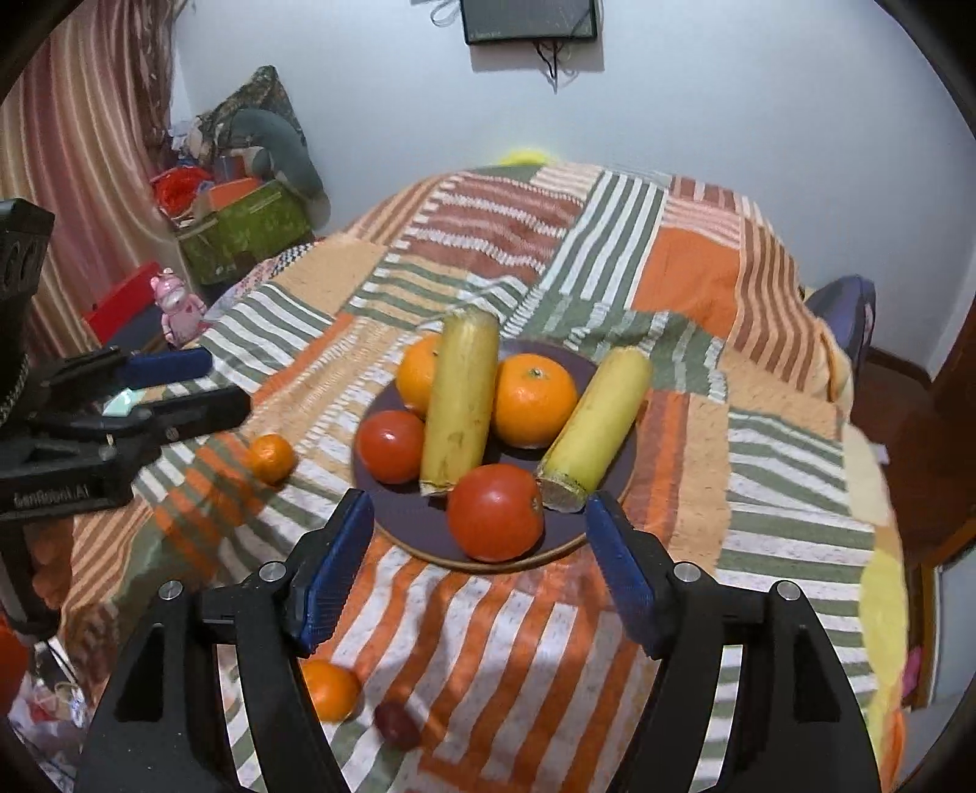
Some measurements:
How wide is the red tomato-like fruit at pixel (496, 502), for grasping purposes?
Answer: 1.8 inches
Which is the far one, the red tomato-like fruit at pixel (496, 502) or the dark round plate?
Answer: the dark round plate
